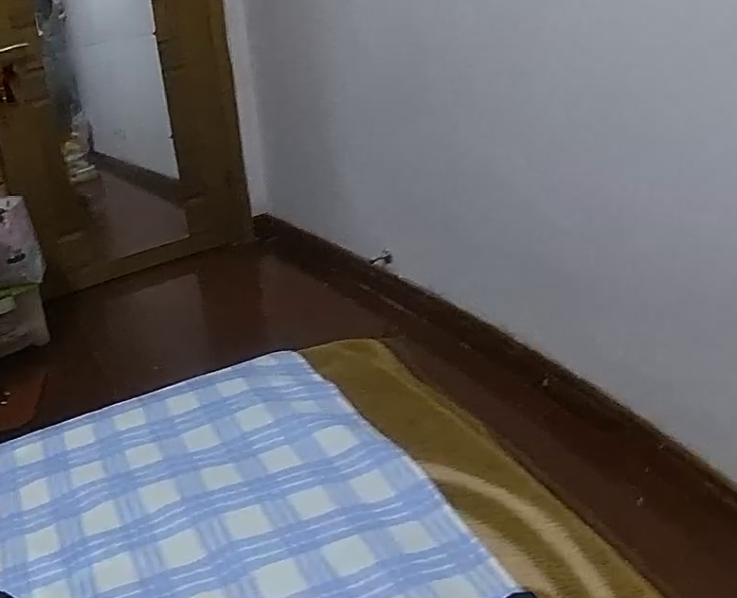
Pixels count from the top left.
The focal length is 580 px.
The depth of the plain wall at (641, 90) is 917 millimeters.
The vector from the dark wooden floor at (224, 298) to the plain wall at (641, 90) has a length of 1370 millimeters.
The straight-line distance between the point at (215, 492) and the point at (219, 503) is 12 millimeters.
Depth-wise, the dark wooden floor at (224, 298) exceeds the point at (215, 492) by 1425 millimeters.
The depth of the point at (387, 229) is 1677 millimeters.
